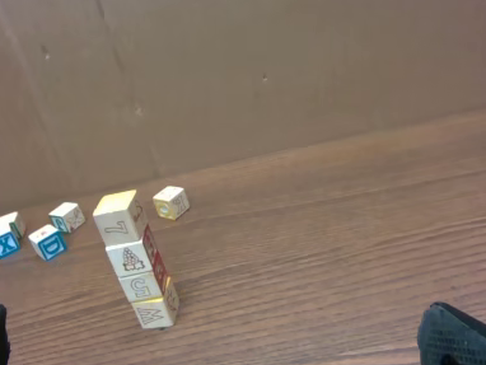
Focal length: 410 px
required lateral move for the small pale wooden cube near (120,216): Left
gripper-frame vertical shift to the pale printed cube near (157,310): Down 182 millimeters
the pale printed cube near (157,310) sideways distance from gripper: Left 57 millimeters
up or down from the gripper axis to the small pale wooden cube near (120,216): Down
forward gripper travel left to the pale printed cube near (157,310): 197 millimeters
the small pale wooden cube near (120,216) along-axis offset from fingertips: 197 millimeters
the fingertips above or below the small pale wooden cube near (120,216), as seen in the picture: Below
